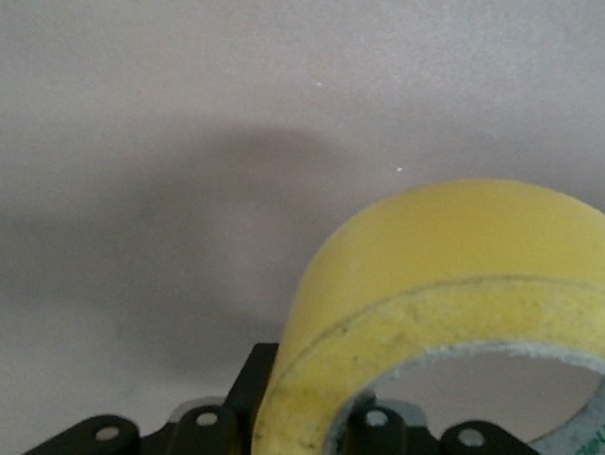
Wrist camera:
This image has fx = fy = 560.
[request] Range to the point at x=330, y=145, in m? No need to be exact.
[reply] about 0.24 m
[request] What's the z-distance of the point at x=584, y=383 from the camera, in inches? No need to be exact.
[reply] about 12 in
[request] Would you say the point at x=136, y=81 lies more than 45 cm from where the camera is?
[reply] no
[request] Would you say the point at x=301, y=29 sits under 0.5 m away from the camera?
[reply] yes
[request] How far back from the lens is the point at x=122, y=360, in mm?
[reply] about 252 mm
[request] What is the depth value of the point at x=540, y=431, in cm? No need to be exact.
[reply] about 31 cm
